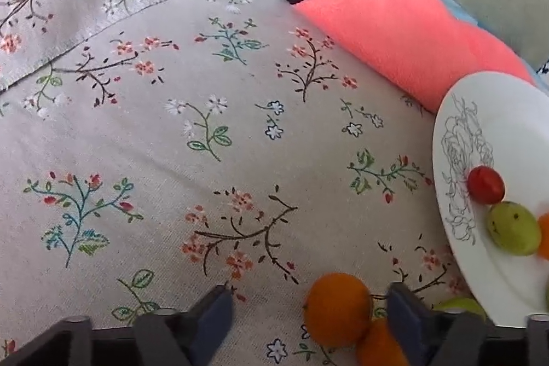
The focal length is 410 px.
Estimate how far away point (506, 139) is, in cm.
25.9
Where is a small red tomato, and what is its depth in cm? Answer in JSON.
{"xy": [486, 188], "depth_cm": 21.5}
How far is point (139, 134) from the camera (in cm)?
18.1
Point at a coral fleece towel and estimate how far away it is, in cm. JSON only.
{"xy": [376, 7], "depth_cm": 24.4}
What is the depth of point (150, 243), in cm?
16.4
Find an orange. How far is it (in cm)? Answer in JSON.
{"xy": [337, 309], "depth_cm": 16.3}
